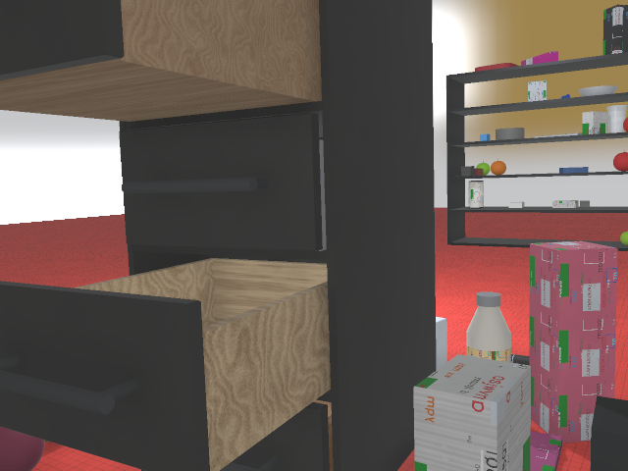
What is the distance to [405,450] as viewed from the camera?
625 mm

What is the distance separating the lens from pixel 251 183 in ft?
1.458

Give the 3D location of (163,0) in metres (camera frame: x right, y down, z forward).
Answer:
(-0.082, -0.128, 0.309)

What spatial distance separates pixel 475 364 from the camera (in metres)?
0.464

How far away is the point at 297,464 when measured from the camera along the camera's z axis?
491mm

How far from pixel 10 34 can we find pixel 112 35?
0.238 ft

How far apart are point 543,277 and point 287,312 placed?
377 mm

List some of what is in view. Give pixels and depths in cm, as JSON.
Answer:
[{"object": "box", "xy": [571, 335], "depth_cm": 63.9}]

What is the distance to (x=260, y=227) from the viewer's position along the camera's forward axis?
0.484m

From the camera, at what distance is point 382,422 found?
563 mm

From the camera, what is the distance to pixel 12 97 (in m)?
0.389

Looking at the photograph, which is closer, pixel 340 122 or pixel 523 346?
pixel 340 122

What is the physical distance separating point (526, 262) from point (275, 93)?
1.728m

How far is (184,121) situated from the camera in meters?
0.528

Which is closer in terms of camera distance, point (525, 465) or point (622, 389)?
point (525, 465)

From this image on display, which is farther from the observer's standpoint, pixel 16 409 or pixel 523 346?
pixel 523 346

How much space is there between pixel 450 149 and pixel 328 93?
6.951 feet

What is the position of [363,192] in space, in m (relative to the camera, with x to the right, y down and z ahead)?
(0.045, -0.039, 0.513)
